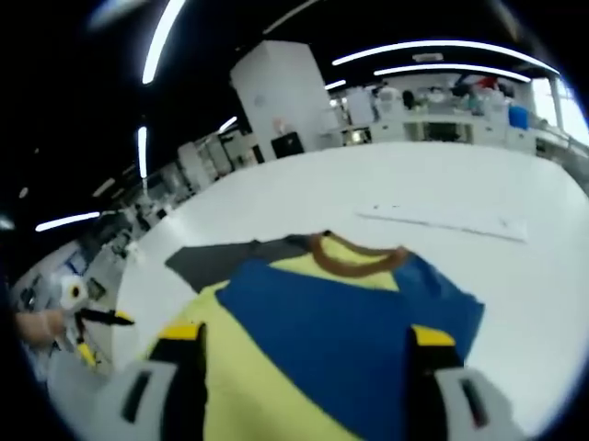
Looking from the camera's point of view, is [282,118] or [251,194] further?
[282,118]

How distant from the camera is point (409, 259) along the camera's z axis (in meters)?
0.20

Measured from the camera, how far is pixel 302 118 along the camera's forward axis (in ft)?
7.62

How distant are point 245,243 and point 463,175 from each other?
52.0 centimetres

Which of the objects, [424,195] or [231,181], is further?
[231,181]

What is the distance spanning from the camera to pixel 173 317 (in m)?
0.26

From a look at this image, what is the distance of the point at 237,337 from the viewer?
0.631ft

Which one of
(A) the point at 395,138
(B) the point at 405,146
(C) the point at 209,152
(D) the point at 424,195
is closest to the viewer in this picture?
(D) the point at 424,195

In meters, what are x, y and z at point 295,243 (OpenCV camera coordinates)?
(-0.012, 0.010, 0.314)

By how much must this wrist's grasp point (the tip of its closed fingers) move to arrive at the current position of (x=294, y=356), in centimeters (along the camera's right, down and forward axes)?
(-1.9, 5.6, 2.6)

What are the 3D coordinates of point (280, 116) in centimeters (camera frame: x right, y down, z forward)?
(-32.7, -171.1, 233.6)

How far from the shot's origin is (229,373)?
0.15 m

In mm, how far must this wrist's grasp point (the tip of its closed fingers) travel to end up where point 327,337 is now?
53

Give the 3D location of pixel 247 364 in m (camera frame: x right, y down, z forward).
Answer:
(-0.057, 0.131, 0.160)

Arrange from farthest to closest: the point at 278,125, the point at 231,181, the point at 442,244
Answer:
the point at 278,125 > the point at 231,181 > the point at 442,244

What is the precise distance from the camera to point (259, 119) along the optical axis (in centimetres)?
256.8

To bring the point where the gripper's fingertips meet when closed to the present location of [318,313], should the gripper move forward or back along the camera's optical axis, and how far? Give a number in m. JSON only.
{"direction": "forward", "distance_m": 0.060}

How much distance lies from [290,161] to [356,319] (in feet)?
3.31

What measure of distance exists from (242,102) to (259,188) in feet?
9.36

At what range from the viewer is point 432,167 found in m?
0.40

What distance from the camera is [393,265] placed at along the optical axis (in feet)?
0.67

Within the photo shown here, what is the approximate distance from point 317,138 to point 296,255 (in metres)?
2.67

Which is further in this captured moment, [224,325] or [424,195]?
[424,195]

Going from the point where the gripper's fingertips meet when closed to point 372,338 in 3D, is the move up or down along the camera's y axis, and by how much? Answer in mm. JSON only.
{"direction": "down", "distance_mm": 34}

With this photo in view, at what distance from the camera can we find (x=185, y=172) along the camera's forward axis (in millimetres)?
4743

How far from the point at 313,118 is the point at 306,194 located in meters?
2.52

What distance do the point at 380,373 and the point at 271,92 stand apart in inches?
118.44
